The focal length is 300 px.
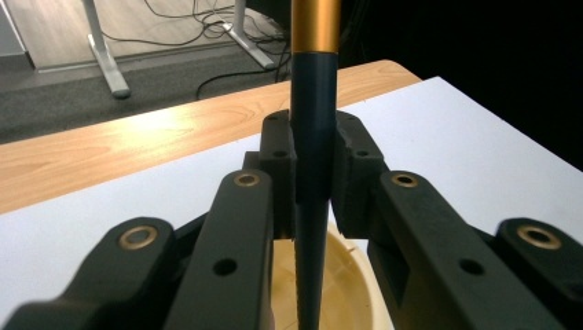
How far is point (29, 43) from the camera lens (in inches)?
52.73

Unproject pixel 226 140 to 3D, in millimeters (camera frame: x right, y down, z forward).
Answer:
(-73, -27, 334)

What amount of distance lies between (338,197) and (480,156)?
1.193ft

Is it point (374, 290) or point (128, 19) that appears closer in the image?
point (374, 290)

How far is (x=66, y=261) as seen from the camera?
197 mm

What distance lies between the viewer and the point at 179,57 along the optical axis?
1580mm

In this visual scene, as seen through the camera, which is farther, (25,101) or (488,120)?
(25,101)

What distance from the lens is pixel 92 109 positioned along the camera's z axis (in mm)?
1191

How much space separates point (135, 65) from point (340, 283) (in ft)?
5.30

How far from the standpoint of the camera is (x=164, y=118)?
1.107ft

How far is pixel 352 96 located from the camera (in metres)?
0.45

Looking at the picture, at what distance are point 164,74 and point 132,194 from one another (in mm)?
1382

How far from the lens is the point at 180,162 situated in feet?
0.90

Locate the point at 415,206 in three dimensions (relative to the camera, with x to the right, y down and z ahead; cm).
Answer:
(2.9, 1.0, 7.0)

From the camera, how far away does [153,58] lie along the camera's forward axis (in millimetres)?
1520

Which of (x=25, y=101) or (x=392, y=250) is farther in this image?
(x=25, y=101)

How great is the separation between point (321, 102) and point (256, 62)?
1.71 meters

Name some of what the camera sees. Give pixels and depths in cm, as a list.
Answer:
- cup [343, 275]: 14.3 cm
- brush [312, 131]: 10.1 cm
